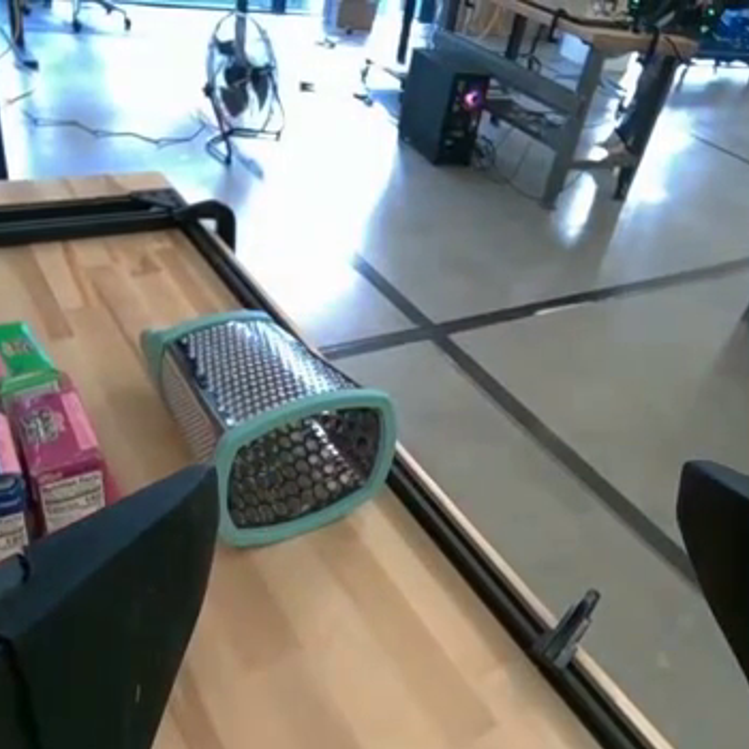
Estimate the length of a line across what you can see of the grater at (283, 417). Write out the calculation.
True size ≈ 20.5 cm
Edge pixels: (237, 312), (328, 520)
Size in the image = √((328 − 237)² + (520 − 312)²) = 227 px
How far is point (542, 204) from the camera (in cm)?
354.0
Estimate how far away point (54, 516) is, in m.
0.429
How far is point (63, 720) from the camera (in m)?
0.066
